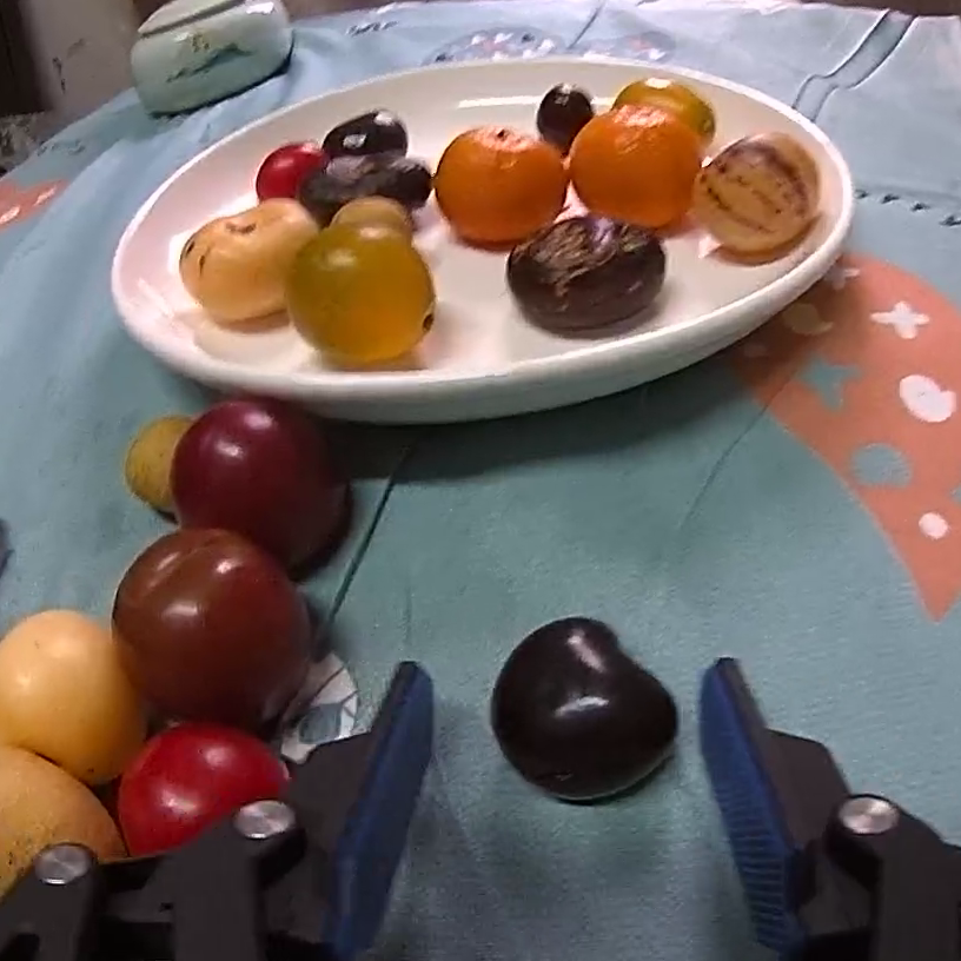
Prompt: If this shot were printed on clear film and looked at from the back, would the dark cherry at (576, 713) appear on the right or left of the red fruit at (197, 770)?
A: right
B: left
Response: B

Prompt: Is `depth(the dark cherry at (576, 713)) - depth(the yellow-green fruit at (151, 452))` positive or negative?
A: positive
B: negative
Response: B

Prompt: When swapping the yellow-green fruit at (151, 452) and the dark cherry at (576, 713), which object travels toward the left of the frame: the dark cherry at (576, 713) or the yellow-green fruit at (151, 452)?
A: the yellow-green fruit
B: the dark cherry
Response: B

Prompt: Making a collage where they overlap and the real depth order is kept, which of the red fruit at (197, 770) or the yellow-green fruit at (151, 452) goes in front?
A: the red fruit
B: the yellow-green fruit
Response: A

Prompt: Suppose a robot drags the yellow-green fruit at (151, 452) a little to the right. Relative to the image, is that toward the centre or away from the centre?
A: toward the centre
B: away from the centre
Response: A

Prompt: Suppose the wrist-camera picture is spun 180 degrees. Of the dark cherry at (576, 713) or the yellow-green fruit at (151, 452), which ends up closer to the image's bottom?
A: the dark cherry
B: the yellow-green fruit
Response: B

